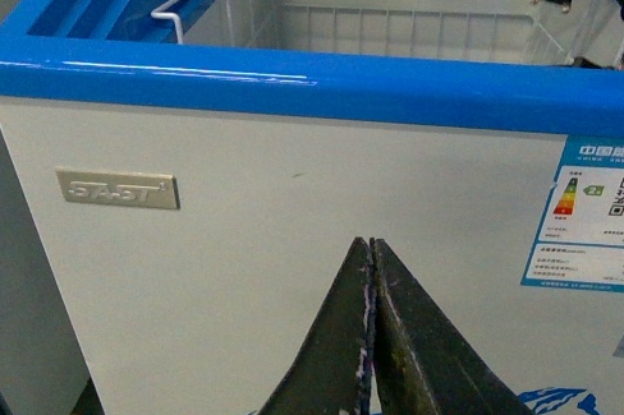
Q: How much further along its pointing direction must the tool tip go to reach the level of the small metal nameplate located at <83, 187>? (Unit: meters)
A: The small metal nameplate located at <83, 187> is 0.160 m ahead.
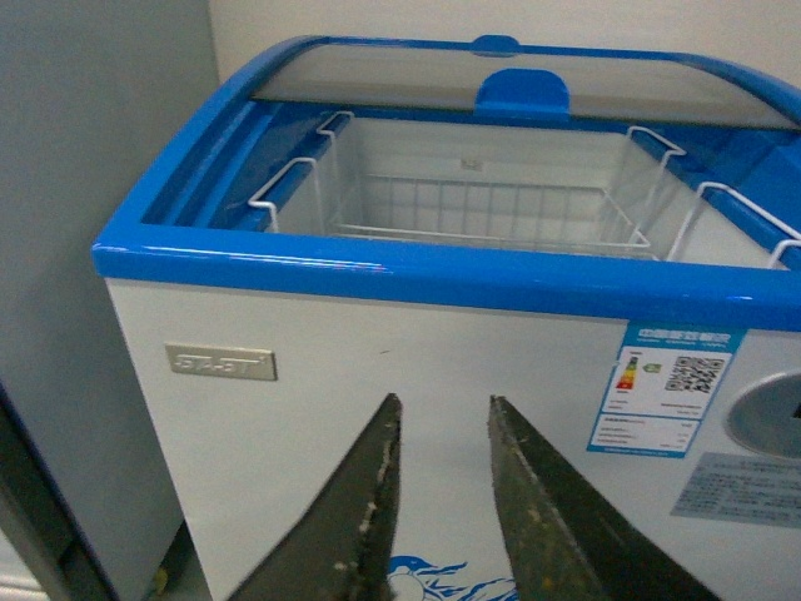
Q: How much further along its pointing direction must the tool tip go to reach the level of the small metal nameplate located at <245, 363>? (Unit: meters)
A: The small metal nameplate located at <245, 363> is 0.169 m ahead.
